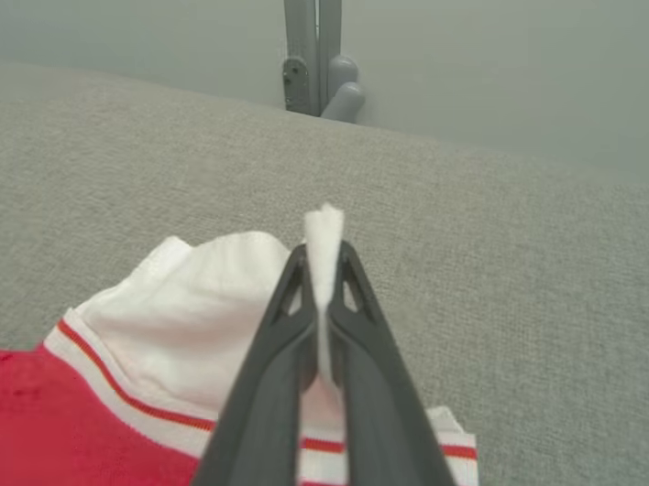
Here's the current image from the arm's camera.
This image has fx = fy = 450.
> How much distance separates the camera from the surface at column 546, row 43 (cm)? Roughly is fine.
Approximately 50 centimeters.
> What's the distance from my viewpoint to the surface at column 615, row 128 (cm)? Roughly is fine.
The depth is 55 centimeters.
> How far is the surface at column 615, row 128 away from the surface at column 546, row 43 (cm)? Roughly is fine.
Close to 14 centimeters.
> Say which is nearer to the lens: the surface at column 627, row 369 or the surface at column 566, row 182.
The surface at column 627, row 369 is the nearer one.
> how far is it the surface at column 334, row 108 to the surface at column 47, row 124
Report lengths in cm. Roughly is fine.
Best guess: 41 centimeters.
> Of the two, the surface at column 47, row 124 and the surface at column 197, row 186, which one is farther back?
The surface at column 47, row 124 is the farther one.
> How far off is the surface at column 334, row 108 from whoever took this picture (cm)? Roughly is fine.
Close to 63 centimeters.
